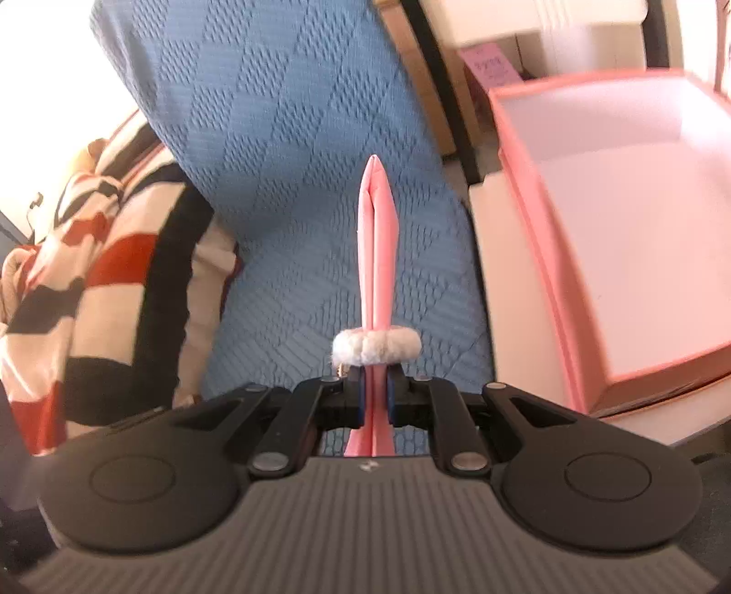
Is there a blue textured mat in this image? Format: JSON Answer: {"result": true}
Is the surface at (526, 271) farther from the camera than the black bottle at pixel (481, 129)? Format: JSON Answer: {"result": null}
